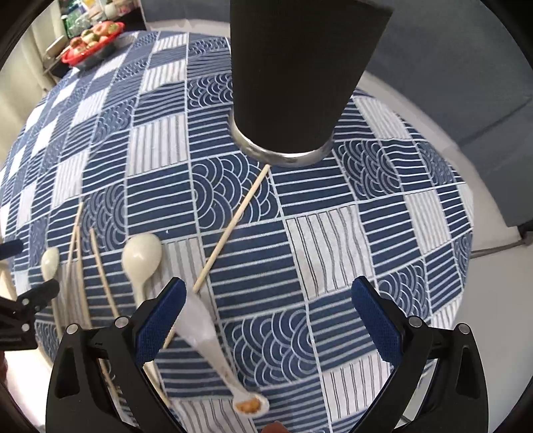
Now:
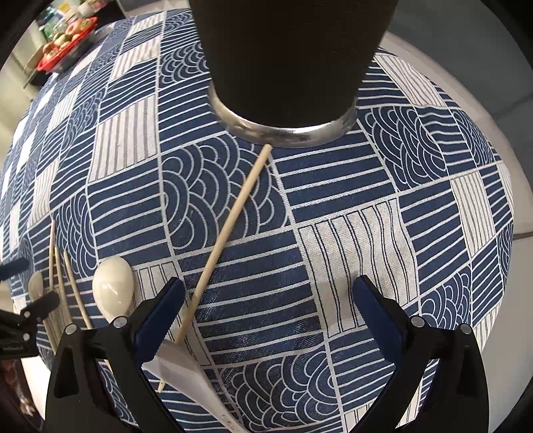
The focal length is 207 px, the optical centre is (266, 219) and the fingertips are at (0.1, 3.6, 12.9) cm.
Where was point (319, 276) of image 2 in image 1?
[298, 252]
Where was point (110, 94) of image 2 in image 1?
[143, 104]
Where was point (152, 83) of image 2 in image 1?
[182, 103]
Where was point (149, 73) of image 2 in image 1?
[178, 94]
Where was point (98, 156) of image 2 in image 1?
[134, 154]
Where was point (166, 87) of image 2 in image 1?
[193, 109]
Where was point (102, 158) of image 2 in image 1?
[138, 156]
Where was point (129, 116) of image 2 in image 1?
[162, 127]
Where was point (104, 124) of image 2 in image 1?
[138, 129]
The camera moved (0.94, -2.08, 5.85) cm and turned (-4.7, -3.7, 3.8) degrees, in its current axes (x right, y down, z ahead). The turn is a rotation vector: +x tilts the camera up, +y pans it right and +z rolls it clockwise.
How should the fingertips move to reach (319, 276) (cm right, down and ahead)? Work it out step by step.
Same point in image 1: (298, 252)
Lens distortion: small
With the camera's turn undone = (298, 252) rotated by (4.7, 3.7, -3.8) degrees = (313, 232)
Parallax in y = 232 − 276 = -44 px
Pixels from centre = 232 − 219 = 13 px
Depth = (focal length × move down − pixels from centre × move ahead) ÷ parallax = (207 × (-2.08) − 13 × 5.85) ÷ (-44) = (-430.56 − 76.05) ÷ (-44) = -506.61 ÷ (-44) = 11.5 cm
Right of the camera ≈ 3.1 cm
Down from the camera ≈ 3.3 cm
Offset = (right, down, depth) − fingertips = (3.1, 3.3, 11.5) − (0.1, 3.6, 12.9) = (3.0, -0.3, -1.4) cm
Between the fingers? maybe
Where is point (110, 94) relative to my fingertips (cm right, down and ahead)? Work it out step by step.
Same point in image 1: (143, 104)
Lens distortion: too large to triangulate
Estimated depth ≈ 14.6 cm
Right of the camera ≈ -17.4 cm
Down from the camera ≈ -14.0 cm
Offset = (right, down, depth) − fingertips = (-17.4, -14.0, 14.6) − (0.1, 3.6, 12.9) = (-17.5, -17.6, 1.7) cm
Between the fingers? no
